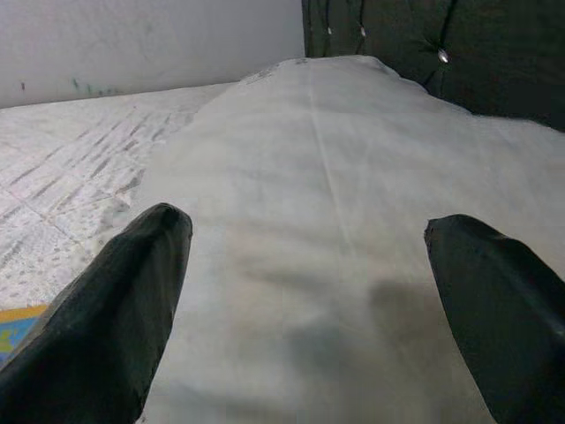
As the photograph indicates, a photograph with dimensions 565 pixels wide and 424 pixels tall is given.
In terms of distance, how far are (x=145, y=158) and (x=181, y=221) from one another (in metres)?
0.65

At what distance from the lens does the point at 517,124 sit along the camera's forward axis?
0.640 ft

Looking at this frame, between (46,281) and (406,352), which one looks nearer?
(406,352)

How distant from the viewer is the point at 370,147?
0.19m

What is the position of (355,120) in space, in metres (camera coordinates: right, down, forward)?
(0.044, -0.053, 0.215)

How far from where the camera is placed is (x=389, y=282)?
4.64 inches

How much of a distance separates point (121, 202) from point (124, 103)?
0.79 m

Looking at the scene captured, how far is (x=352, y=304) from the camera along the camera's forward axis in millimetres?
120

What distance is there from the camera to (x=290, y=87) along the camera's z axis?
0.966 feet

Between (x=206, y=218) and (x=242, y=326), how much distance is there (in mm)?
64

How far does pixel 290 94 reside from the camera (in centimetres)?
28.0

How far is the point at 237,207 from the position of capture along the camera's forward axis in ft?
0.57

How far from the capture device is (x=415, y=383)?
11.0 cm

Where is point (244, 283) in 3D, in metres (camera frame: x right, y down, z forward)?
(-0.015, 0.029, 0.140)

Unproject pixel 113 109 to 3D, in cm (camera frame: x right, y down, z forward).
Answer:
(-53.6, -31.8, 113.9)

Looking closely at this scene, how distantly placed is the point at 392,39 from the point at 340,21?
0.992 feet

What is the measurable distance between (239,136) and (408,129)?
0.10 m

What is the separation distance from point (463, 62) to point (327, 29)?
0.62 m

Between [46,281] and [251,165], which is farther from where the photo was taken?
[46,281]

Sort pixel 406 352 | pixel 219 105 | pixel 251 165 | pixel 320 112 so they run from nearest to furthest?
1. pixel 406 352
2. pixel 251 165
3. pixel 320 112
4. pixel 219 105

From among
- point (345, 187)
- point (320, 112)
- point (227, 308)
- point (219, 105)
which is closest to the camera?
point (227, 308)

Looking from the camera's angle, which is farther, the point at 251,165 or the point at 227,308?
the point at 251,165

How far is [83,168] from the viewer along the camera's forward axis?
67.7 cm
